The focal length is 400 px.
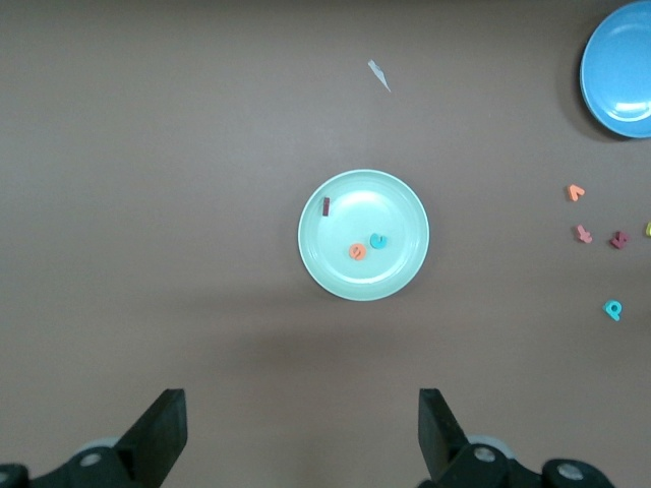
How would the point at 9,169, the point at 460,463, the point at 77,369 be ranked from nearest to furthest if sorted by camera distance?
the point at 460,463 < the point at 9,169 < the point at 77,369

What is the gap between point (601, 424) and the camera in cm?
67.4

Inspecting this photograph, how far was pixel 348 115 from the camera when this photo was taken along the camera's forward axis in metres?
0.596

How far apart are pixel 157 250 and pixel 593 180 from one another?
698 millimetres

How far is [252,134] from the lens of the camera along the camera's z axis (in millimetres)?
591

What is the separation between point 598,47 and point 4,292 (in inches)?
38.48

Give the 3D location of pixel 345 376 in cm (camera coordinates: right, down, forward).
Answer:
(2.7, 20.8, 63.9)

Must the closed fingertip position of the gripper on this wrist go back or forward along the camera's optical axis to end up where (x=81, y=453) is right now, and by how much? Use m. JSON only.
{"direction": "back", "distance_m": 0.061}

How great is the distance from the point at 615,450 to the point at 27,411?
38.57 inches

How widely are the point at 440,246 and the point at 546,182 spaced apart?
0.650 feet

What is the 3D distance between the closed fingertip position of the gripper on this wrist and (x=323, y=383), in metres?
0.499

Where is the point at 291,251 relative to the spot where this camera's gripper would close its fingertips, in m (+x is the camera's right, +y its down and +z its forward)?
(-0.047, -0.057, 0.449)

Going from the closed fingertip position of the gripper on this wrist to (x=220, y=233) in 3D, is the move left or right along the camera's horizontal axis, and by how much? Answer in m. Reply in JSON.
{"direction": "left", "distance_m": 0.156}

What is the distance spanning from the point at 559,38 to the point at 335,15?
0.347 meters

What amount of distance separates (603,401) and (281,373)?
0.553 meters

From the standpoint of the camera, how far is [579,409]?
0.669 m

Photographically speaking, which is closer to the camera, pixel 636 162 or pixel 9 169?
pixel 9 169

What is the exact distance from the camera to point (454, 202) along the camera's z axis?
0.620 metres

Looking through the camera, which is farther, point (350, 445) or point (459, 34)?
point (350, 445)

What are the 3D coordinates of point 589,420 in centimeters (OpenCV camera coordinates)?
(44.9, 29.6, 67.2)

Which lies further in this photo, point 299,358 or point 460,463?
point 299,358

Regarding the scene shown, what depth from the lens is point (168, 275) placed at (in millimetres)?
606

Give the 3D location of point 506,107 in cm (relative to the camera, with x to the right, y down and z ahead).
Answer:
(27.5, -21.9, 60.8)

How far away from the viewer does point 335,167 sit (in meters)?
0.603

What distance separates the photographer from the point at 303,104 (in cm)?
59.0

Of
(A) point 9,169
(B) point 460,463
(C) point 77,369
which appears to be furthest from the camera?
(C) point 77,369

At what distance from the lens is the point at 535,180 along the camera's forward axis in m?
0.623
